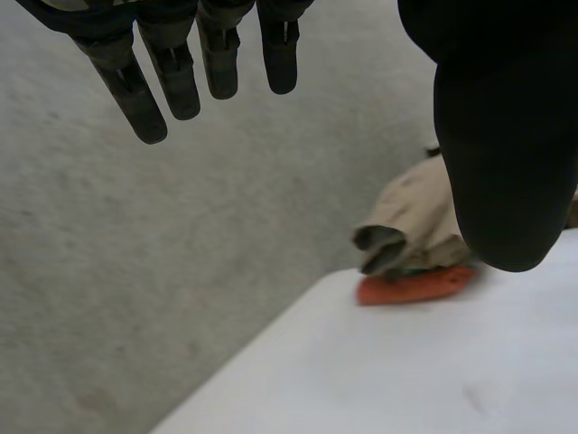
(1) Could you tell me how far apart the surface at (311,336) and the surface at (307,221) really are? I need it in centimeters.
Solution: 41
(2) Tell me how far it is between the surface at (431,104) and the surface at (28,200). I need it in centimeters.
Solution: 185
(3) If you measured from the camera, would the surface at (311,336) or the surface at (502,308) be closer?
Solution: surface at (502,308)
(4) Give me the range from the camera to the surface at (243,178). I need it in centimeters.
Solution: 89
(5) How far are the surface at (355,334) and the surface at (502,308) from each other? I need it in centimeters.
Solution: 23
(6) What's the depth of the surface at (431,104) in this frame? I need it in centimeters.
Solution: 188
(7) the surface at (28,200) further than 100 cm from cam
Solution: No
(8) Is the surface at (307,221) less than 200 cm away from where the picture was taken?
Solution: Yes
